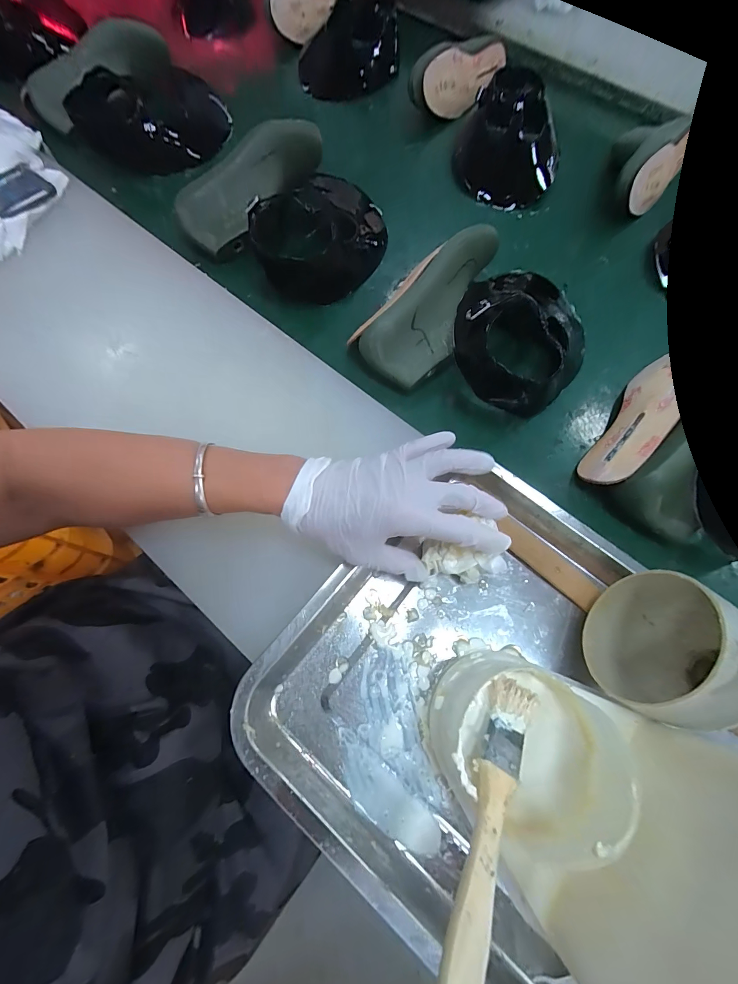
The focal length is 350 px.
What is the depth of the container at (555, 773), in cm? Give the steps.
Edges: (517, 654), (517, 860)
True size ≈ 13.2 cm
Size in pixels = 860 − 654 = 206 px
Depth = focal length × true size ÷ size in pixels = 350 × 13.2 ÷ 206 = 22.4 cm
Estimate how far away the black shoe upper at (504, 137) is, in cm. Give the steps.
Edges: (507, 64), (506, 211)
True size ≈ 21.5 cm
Size in pixels = √((507 − 506)² + (211 − 64)²) = 147 px
Depth = focal length × true size ÷ size in pixels = 350 × 21.5 ÷ 147 = 51.2 cm
